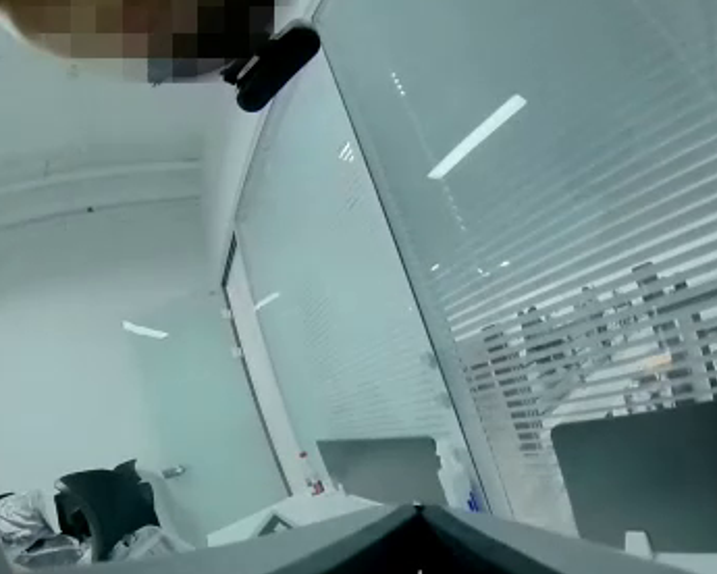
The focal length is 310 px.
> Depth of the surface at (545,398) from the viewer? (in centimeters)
41.9
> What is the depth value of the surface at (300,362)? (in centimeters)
125.7
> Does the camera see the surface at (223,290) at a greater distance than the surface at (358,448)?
Yes
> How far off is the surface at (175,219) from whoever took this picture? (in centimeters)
270.7
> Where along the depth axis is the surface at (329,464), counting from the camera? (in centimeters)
114.3
